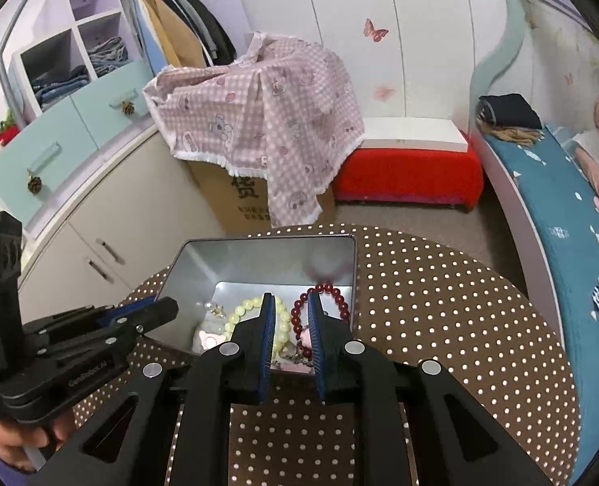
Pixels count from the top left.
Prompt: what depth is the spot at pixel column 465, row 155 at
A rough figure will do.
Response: 0.90m

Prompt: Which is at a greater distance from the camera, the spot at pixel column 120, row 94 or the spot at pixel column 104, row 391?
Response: the spot at pixel column 120, row 94

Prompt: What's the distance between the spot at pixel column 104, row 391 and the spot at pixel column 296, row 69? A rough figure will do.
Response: 0.90m

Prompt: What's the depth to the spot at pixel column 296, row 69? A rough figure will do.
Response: 0.66m

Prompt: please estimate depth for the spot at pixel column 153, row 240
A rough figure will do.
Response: 0.77m

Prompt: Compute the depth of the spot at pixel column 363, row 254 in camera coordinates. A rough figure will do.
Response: 0.24m

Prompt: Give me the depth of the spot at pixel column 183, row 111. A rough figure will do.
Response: 0.67m

